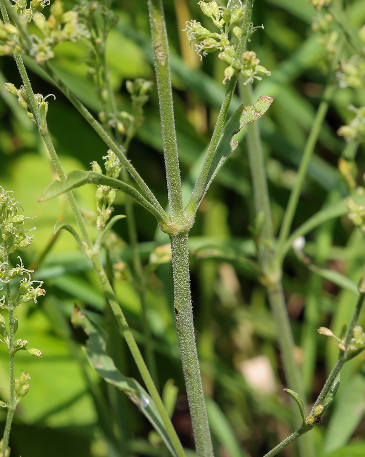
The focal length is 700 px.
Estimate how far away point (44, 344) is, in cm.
30.1
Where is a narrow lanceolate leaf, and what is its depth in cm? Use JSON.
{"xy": [99, 181], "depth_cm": 17.3}
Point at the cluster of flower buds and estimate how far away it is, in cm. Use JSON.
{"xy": [105, 190], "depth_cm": 19.7}
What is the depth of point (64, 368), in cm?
30.0
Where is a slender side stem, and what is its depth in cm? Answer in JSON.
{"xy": [139, 284], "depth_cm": 25.0}
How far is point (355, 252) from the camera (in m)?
0.32
